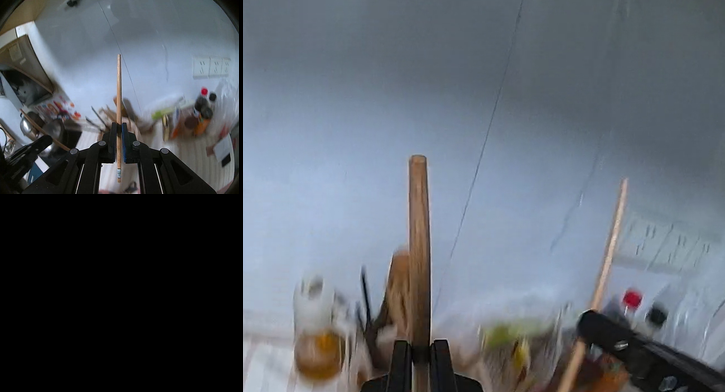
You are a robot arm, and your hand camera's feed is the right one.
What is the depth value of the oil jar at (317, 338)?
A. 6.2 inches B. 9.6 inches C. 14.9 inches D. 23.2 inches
C.
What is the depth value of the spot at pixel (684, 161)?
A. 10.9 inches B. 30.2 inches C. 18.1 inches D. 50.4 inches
C.
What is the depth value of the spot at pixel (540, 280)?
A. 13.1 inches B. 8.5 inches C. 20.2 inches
C.
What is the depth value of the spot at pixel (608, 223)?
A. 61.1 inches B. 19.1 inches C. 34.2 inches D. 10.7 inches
B.
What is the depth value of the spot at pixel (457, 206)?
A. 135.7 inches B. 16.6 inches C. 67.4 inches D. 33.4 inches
B.
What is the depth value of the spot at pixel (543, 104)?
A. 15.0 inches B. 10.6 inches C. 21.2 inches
A.
